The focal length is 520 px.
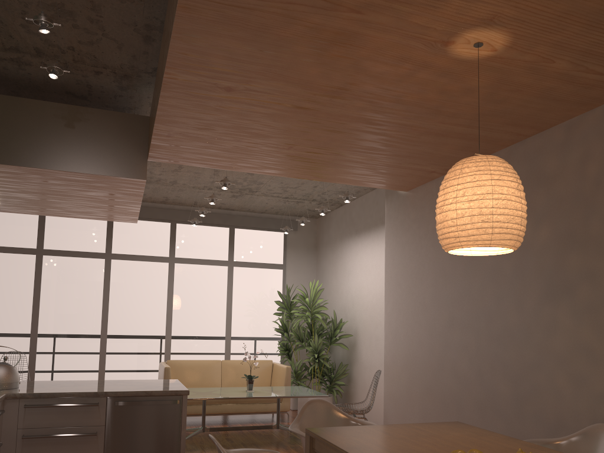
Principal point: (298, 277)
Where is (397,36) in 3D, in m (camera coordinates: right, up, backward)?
(0.48, 1.16, -2.51)

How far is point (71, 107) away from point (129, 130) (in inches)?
19.1

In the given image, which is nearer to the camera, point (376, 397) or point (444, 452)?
point (444, 452)

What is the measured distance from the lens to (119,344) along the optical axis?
8.50m

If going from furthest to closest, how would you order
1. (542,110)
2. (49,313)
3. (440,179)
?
(49,313), (440,179), (542,110)

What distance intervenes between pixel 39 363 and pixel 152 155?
17.1 ft

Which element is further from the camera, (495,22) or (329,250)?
(329,250)

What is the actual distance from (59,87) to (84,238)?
4295 mm

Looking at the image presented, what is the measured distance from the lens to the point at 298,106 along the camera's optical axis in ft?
11.0

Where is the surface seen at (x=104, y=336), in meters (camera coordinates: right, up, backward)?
(-3.13, -0.96, -8.43)

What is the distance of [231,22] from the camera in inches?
95.6

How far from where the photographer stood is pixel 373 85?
3029 mm

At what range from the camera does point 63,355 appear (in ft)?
27.0

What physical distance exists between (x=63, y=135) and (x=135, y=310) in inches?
184

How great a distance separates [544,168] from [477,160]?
5.13 ft

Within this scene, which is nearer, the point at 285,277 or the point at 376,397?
the point at 376,397

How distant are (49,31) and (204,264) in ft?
20.8

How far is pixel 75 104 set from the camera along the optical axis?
486 centimetres

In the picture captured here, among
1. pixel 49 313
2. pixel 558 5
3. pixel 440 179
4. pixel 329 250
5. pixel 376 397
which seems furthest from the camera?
pixel 329 250

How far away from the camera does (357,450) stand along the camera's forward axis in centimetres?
246

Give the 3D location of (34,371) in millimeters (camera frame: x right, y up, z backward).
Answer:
(-4085, -1468, -8062)

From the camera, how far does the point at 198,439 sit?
6244mm

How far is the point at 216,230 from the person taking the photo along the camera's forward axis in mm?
9180
